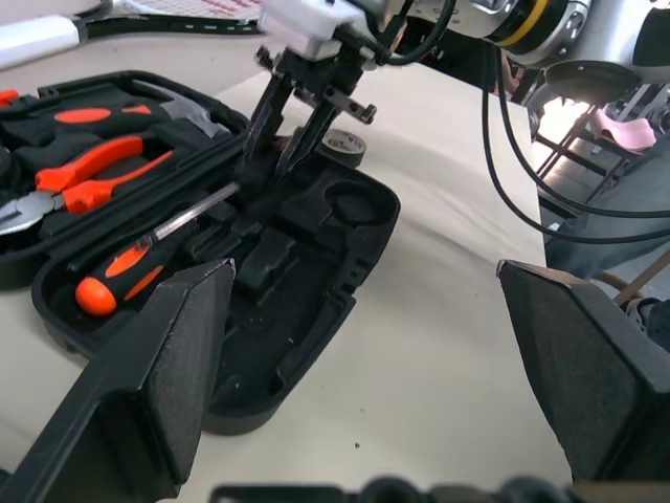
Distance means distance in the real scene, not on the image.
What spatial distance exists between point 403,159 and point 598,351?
0.397 meters

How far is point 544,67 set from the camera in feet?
0.987

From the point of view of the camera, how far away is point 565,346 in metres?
0.076

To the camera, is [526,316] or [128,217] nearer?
[526,316]

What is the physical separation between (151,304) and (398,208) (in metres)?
0.275

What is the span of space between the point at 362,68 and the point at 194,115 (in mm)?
164

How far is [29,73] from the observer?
35.6cm

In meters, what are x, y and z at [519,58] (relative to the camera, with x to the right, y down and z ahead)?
(0.134, -0.142, 0.297)

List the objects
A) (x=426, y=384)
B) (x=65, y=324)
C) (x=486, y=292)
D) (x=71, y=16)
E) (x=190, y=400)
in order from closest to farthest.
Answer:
(x=190, y=400) < (x=65, y=324) < (x=426, y=384) < (x=486, y=292) < (x=71, y=16)

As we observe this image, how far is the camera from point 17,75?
348 millimetres

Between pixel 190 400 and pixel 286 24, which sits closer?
pixel 190 400

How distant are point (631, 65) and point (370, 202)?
20.0 cm

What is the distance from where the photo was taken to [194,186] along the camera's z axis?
10.82 inches

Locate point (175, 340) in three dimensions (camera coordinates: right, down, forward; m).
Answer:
(-0.026, 0.014, 0.067)

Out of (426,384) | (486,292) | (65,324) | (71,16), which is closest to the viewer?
(65,324)

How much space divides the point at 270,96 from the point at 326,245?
0.105m

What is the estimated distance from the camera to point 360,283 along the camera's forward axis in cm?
26.1

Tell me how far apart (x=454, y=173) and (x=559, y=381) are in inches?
15.97

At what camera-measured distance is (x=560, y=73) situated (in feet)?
0.971

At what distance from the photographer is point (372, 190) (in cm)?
34.7

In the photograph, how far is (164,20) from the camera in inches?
19.89

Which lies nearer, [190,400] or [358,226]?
[190,400]

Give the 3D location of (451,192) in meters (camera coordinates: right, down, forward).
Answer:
(0.120, -0.062, 0.424)
